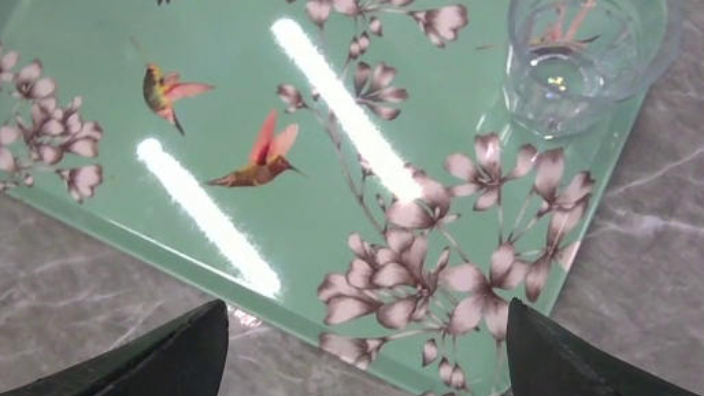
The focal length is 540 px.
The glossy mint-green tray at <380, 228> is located twenty centimetres from the end effector's fingertips.
